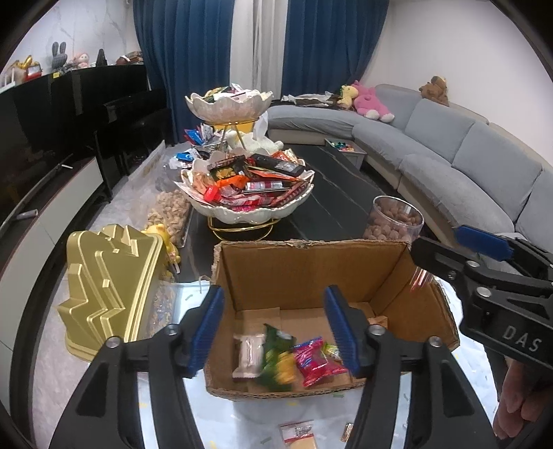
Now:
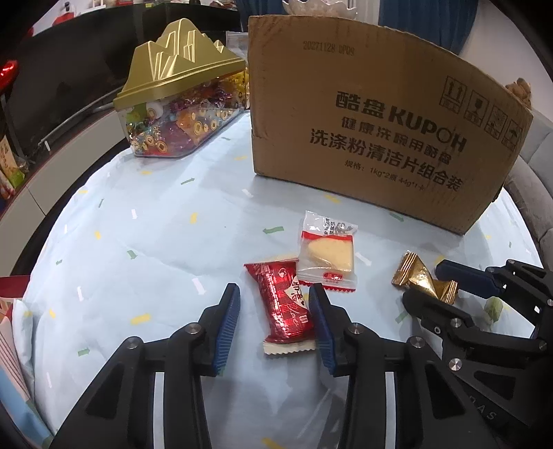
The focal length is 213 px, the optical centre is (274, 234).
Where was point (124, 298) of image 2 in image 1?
out of view
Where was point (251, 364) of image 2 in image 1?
out of view
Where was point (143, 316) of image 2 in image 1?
out of view
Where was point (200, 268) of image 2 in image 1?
out of view
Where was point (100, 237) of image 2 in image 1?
out of view
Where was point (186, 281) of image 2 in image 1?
out of view
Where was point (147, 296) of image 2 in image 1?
out of view
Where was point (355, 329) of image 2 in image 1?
on the gripper
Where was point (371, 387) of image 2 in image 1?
on the gripper
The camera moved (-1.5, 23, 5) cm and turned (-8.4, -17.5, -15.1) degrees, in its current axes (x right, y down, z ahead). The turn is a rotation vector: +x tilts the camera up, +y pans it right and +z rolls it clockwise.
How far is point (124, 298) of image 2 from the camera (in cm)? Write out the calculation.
Same point in image 1: out of view, so can't triangulate
Depth ≈ 12.2 cm
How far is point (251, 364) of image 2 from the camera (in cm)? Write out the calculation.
Same point in image 1: out of view, so can't triangulate
Depth ≈ 10.2 cm
